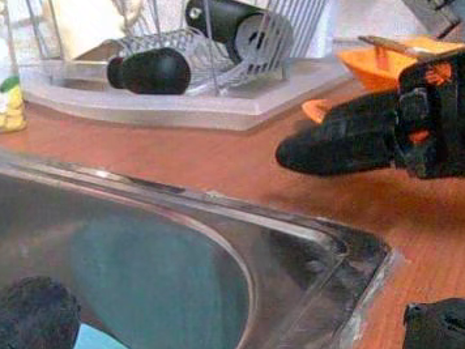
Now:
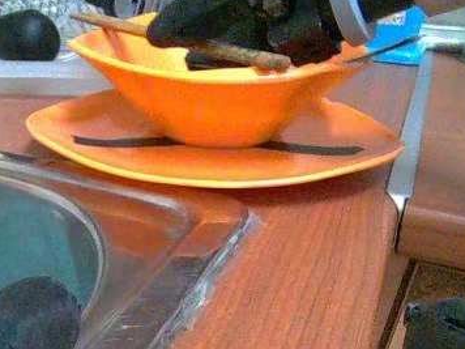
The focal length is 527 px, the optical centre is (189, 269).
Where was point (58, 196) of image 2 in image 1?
[196, 223]
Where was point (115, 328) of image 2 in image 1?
out of view
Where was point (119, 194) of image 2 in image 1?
[260, 224]
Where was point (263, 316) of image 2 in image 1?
out of view
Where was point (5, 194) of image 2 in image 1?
[148, 220]
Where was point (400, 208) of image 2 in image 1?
out of view
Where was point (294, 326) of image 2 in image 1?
out of view
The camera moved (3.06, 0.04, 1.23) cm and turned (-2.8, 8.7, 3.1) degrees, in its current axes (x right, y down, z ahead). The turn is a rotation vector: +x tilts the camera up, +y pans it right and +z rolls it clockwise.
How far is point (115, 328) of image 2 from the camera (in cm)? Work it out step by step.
Match in image 1: out of view, so can't triangulate
Depth by eye ≈ 18.7 cm
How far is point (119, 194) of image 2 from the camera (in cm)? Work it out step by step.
Match in image 1: (260, 224)
Lens distortion: small
With the camera's turn undone = (260, 224) rotated by (2.8, -8.7, -3.1) degrees = (177, 197)
Disparity in x = 177 - 119 = 58 px
Pixels from centre = 177 - 189 = -12 px
Depth = (focal length · move right - pixels from centre · move ahead) / disparity = (527 · 3.06 - (-12) · 1.23) / 58 = (1612.62 - (-14.76)) / 58 = 1627.38 / 58 = 28.1 cm
